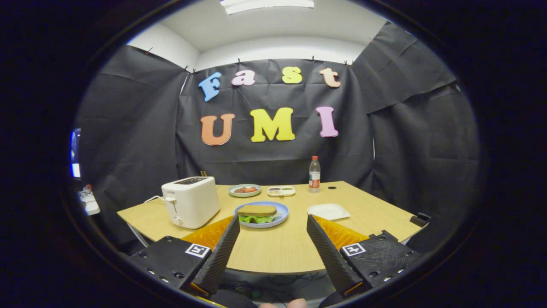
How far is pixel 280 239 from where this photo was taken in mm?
306

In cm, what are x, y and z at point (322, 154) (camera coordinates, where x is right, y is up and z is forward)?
(36.6, 2.3, 108.1)

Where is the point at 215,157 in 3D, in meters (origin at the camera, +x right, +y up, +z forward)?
(-0.525, -0.001, 1.086)

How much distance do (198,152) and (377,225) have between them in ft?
4.289

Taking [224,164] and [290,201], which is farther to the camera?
[224,164]

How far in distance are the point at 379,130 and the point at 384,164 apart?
1.018 feet

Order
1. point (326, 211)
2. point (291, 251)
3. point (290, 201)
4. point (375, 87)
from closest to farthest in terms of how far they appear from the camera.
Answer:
1. point (291, 251)
2. point (326, 211)
3. point (290, 201)
4. point (375, 87)

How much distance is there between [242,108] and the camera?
1100 mm

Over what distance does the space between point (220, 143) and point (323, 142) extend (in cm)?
85.4

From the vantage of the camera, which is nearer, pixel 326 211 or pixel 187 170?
pixel 326 211

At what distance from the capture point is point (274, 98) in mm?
1087

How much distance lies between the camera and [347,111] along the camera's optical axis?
102.1 cm

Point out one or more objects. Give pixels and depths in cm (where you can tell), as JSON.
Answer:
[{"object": "plate", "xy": [280, 217], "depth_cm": 43.9}, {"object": "dish", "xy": [244, 190]}, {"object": "bottle", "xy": [314, 174], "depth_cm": 72.6}, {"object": "divided tray", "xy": [280, 190], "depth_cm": 78.3}, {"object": "toaster", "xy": [191, 202], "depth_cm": 32.7}, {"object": "bread slice", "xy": [257, 210], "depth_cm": 44.3}]

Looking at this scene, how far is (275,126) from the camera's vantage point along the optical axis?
1102 mm

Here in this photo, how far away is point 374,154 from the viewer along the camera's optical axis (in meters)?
0.974

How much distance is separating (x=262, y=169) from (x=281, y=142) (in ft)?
0.966

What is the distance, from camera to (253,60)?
41.51 inches

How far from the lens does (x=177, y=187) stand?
1.019 ft
